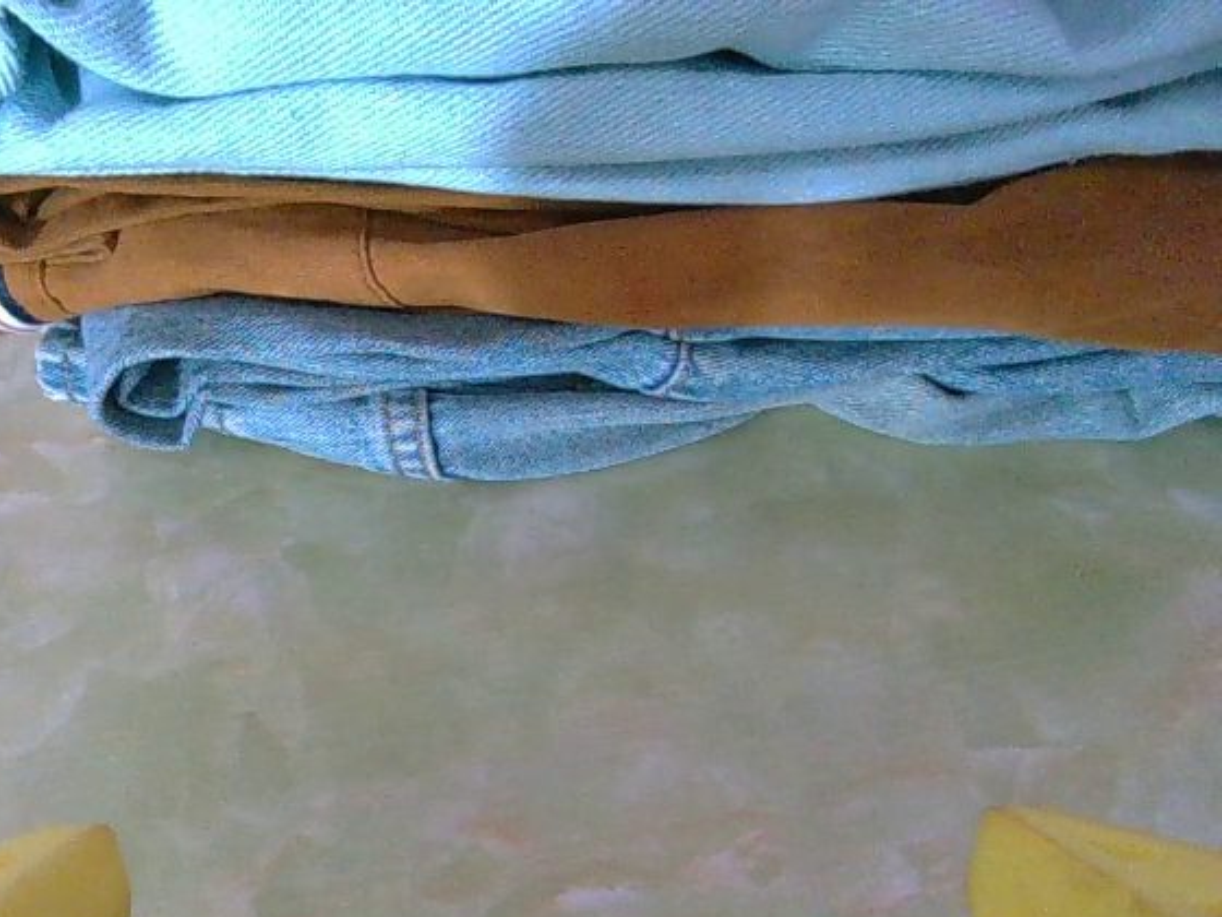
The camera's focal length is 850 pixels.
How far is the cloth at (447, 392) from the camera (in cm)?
21.4
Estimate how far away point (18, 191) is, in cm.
15.9
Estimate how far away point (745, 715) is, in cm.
17.2
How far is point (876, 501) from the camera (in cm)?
20.8
